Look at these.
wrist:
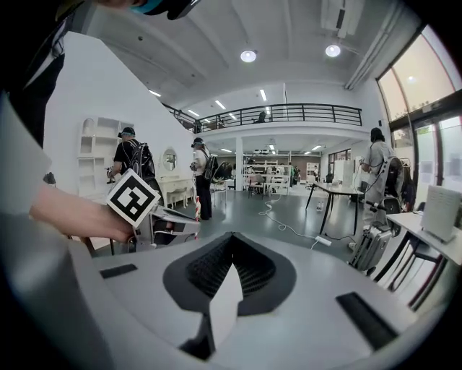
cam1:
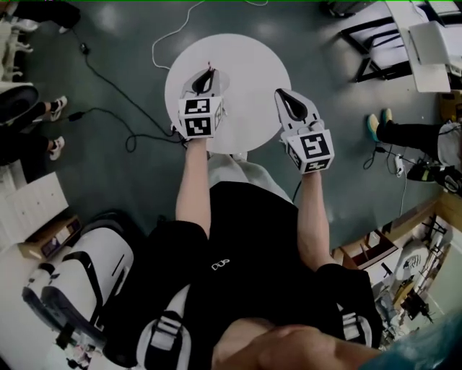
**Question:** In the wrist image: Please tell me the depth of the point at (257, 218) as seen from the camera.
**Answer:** 2.36m

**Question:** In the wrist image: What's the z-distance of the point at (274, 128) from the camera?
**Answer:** 4.30m

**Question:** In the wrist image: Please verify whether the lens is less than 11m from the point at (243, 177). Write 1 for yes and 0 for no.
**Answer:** 1

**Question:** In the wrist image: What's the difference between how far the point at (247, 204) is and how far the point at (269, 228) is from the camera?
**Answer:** 1.43m

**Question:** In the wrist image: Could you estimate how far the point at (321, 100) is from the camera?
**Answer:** 3.65m

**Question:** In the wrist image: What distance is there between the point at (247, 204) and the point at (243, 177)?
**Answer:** 2.28m

